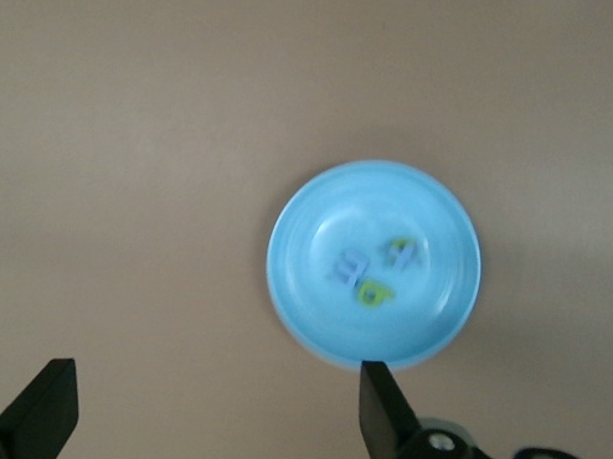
What is the current distance between the fingertips and the blue plate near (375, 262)? (in centimetres) Return JSON.
=> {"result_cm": 34}
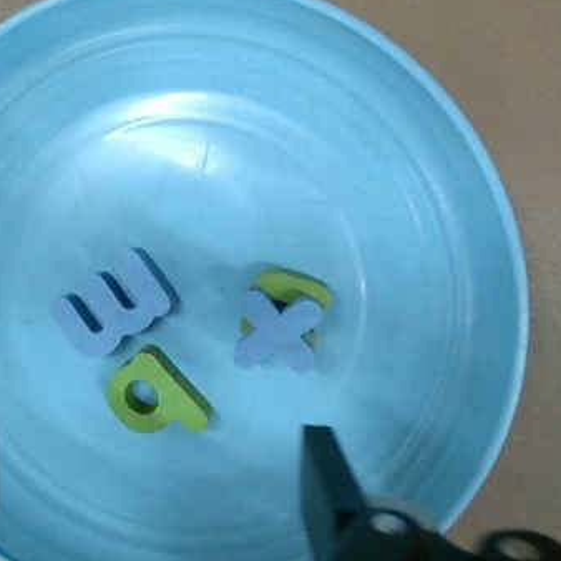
What is the current distance between the fingertips and the blue plate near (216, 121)? (in centimetres) Return JSON.
=> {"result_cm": 10}
